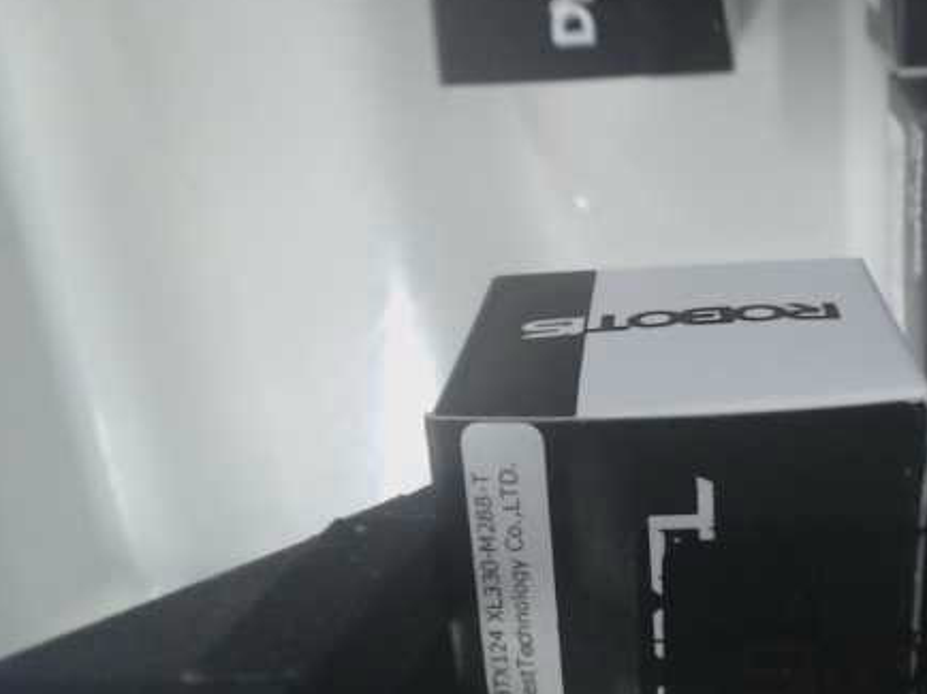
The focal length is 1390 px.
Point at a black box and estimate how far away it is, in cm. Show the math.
Pixel: (680, 453)
Edge pixels: (451, 584), (917, 584)
Apparent size = 917 − 451 = 466 px
True size ≈ 4.5 cm
Distance from the camera = focal length × true size ÷ apparent size = 1390 × 4.5 ÷ 466 = 13.4 cm
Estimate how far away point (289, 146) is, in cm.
28.5
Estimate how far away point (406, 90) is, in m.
0.278
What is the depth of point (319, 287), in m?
0.297
